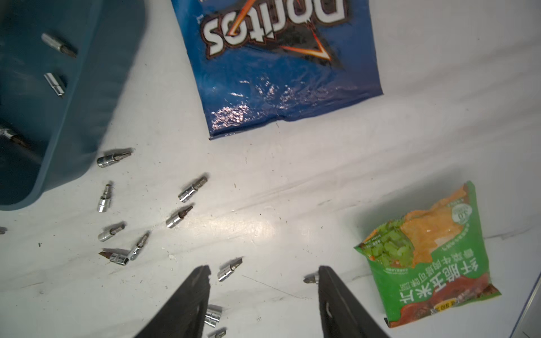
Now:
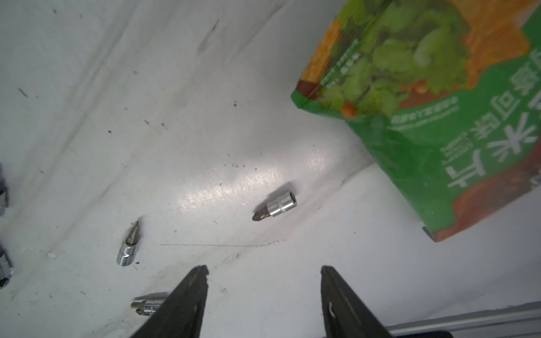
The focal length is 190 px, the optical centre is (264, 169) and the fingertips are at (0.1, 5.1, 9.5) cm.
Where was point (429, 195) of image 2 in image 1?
[391, 302]
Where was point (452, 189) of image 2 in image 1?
[400, 302]
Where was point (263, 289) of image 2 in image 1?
[283, 327]
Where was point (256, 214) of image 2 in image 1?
[306, 279]
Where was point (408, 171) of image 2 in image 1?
[385, 288]
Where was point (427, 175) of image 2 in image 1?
[392, 292]
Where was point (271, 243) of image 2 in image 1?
[303, 298]
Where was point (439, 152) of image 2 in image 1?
[399, 285]
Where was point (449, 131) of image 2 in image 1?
[403, 279]
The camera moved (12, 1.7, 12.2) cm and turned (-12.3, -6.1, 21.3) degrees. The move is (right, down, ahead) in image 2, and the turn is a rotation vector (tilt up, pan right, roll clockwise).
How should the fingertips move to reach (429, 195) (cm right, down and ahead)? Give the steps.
Match in image 1: (391, 302)
Lens distortion: small, but non-square pixels can throw off triangulation
Depth by eye ~ 9.2 cm
Right of the camera = (x - centre x) * depth / focal length = (429 - 264) * 9.2 / 190 = 8.0 cm
Down from the camera = (y - centre y) * depth / focal length = (195 - 169) * 9.2 / 190 = 1.3 cm
From the fingertips = (right, down, depth) - fingertips = (8.0, 1.3, 9.2) - (0.1, 5.1, 9.5) = (7.9, -3.8, -0.3) cm
Between the fingers? no
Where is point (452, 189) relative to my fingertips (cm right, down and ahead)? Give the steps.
Match in image 1: (400, 302)
Lens distortion: small, but non-square pixels can throw off triangulation
Depth by eye ~ 8.8 cm
Right of the camera = (x - centre x) * depth / focal length = (452 - 264) * 8.8 / 190 = 8.7 cm
Down from the camera = (y - centre y) * depth / focal length = (189 - 169) * 8.8 / 190 = 0.9 cm
From the fingertips = (right, down, depth) - fingertips = (8.7, 0.9, 8.8) - (0.1, 5.1, 9.5) = (8.6, -4.2, -0.7) cm
Between the fingers? no
